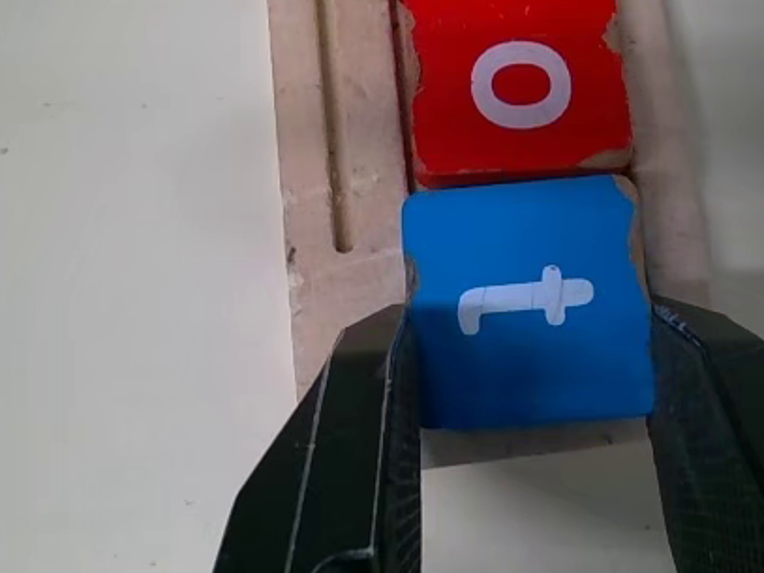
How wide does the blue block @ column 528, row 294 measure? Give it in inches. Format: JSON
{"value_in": 1.2}
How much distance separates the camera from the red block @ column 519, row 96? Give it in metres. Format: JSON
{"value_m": 0.108}
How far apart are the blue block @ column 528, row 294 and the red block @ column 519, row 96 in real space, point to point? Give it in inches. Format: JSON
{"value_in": 1.3}
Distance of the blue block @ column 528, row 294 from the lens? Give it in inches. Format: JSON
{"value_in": 3.7}
